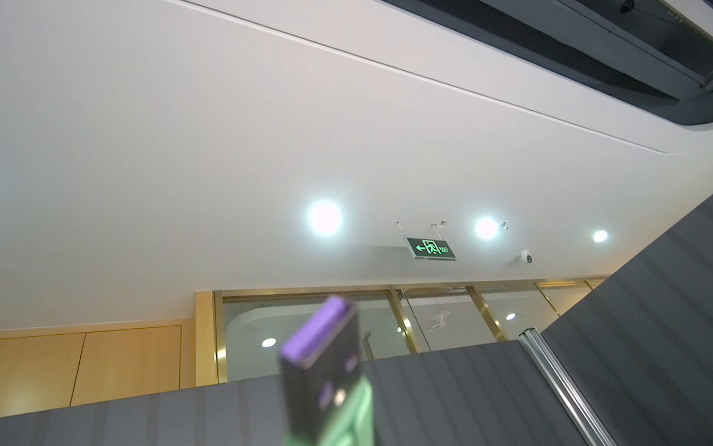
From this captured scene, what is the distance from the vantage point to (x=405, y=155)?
1.786m

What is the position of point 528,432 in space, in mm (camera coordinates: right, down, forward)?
(316, 360, 669)

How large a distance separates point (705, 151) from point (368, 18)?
10.365 feet

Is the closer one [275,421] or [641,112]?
[275,421]

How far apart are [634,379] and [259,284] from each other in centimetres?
186.3

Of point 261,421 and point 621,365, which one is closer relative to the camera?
point 261,421

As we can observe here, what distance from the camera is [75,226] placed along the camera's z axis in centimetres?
140.4

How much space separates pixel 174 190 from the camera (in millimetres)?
1455

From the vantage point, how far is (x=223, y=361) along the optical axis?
184.7 centimetres

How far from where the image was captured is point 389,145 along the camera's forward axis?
1.698 metres

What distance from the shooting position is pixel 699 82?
292.6cm

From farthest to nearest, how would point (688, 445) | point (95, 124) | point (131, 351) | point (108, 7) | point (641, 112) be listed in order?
point (641, 112) → point (131, 351) → point (95, 124) → point (108, 7) → point (688, 445)

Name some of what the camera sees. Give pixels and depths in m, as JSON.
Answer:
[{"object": "green USB plug", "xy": [324, 394], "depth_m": 0.068}]

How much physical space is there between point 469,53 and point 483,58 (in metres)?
0.086

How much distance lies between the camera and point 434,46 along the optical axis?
1406 mm

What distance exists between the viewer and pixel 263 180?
1.584m

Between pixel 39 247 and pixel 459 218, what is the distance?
2324 millimetres

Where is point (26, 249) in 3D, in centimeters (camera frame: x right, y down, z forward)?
(-145.9, 10.5, 139.8)
